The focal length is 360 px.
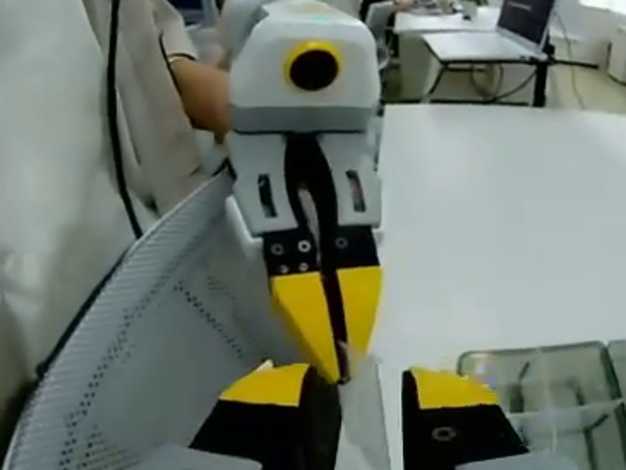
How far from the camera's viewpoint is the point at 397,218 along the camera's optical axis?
42.6 centimetres

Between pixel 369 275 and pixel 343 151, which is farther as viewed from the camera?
pixel 343 151

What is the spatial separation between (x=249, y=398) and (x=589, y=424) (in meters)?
0.253

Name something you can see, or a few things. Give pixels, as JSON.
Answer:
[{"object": "divider", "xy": [369, 419]}, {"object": "open clear plastic box", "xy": [607, 422]}]

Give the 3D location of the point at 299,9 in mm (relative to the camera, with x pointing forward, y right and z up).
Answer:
(148, -9, 106)

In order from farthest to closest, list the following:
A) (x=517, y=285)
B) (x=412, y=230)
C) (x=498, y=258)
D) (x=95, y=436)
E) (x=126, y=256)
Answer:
(x=412, y=230) → (x=498, y=258) → (x=517, y=285) → (x=126, y=256) → (x=95, y=436)

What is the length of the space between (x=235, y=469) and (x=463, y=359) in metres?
0.203

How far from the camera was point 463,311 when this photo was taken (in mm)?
304

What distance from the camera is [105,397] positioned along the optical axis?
0.515ft

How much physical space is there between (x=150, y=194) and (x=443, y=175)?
39.5 centimetres

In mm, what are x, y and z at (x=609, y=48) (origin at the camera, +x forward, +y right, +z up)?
(2972, 3700, 2325)

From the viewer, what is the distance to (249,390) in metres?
0.094

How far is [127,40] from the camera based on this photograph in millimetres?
211

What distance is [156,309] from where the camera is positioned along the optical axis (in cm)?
20.7

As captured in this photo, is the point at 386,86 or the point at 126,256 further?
the point at 386,86

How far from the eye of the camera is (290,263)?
156 millimetres

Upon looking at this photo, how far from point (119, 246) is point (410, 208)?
34.1cm

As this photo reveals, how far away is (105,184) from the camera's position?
0.639 ft
